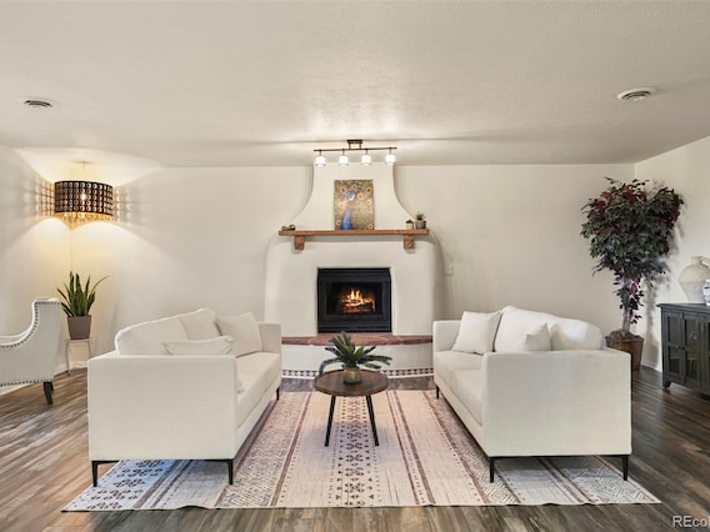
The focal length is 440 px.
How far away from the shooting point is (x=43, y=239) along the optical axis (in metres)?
5.40

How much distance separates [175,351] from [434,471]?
1.82 meters

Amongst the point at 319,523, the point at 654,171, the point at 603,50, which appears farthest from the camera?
the point at 654,171

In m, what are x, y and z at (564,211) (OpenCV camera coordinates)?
(2.82, -0.73, 5.95)

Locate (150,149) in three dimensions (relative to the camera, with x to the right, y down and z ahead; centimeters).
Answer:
(-230, -132, 496)

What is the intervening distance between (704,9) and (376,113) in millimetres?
2204

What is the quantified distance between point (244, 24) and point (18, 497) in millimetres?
2953

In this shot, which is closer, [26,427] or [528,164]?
[26,427]

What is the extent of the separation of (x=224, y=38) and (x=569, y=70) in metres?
2.23

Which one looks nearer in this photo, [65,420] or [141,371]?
[141,371]

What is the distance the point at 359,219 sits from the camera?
5817 mm

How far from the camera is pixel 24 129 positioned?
13.7 feet

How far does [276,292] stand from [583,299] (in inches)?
161

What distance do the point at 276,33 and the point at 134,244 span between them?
14.6 ft

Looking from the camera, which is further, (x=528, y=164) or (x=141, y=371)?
(x=528, y=164)

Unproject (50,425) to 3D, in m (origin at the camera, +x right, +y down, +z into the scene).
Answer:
(-2.53, 1.32, 3.66)

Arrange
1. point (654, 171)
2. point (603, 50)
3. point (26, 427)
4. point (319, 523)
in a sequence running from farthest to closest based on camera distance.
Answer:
point (654, 171) → point (26, 427) → point (603, 50) → point (319, 523)

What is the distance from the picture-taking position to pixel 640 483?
2.60m

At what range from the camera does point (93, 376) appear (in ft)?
8.46

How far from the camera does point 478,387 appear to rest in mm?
3006

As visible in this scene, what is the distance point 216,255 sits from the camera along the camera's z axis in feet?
19.7

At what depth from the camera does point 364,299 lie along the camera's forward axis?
5.97 meters

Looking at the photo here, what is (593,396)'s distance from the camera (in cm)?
264
